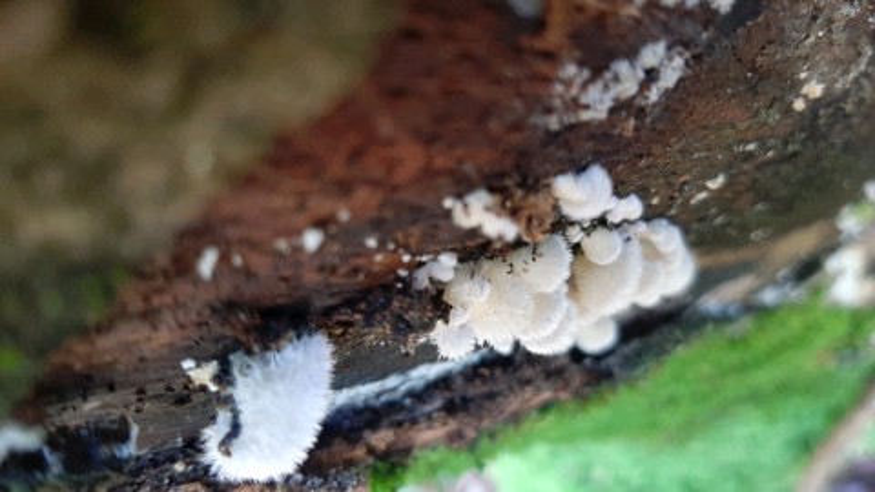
From where this photo was taken, how far away is the fungal cap at (272, 410)?
11.1 centimetres or so.
I need to know: is the hairy white fungus at (564, 281) over 20 centimetres from the camera?
No.
How far back from the lens is point (6, 215)?
It's about 9.2 centimetres away.
